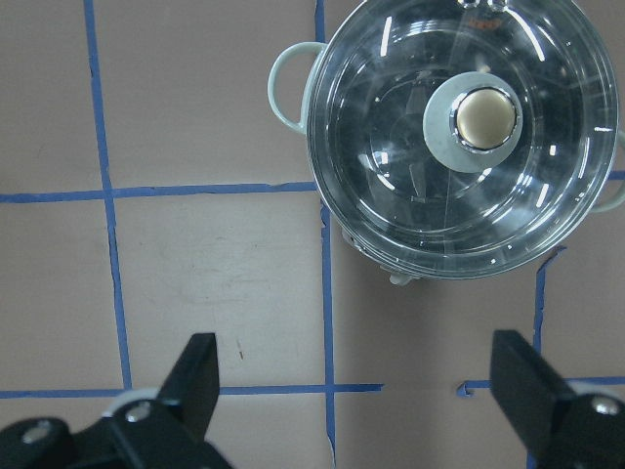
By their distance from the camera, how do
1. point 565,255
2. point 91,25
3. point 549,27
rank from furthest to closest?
point 565,255, point 91,25, point 549,27

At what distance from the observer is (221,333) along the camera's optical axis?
528 mm

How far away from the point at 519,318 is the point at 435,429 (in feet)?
0.544

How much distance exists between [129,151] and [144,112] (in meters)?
0.045

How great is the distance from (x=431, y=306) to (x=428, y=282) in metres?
0.028

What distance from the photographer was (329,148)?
1.207ft

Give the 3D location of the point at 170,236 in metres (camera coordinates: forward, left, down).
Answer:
(0.510, 0.168, 0.005)

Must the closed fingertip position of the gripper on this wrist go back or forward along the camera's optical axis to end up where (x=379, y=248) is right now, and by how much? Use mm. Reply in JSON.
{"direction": "forward", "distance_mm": 210}

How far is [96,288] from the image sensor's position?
0.521 m

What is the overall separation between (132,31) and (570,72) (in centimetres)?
41.8

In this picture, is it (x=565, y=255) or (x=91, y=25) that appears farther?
(x=565, y=255)

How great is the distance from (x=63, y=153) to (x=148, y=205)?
10.6cm

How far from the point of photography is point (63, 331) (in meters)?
0.530

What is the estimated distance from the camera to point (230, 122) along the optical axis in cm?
48.9

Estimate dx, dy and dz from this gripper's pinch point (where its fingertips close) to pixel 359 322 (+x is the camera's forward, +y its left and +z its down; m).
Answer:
(0.364, -0.034, 0.064)

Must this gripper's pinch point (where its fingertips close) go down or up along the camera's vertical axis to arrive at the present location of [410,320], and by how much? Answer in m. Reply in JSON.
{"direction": "down", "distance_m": 0.062}

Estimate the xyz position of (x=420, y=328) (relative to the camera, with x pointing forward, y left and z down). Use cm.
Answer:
(52.4, -11.4, 11.0)

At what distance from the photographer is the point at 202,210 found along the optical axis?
0.505 m

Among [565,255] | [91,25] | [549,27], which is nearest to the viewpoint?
[549,27]

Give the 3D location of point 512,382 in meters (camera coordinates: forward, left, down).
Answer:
(0.128, -0.054, 0.042)

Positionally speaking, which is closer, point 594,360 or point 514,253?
point 514,253

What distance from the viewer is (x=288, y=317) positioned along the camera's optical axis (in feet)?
1.719

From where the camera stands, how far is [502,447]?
0.548m

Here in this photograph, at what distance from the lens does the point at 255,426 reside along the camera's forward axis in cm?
54.7

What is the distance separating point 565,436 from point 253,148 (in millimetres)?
443

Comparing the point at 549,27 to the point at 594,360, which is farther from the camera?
the point at 594,360

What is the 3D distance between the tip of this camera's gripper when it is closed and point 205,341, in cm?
5.2
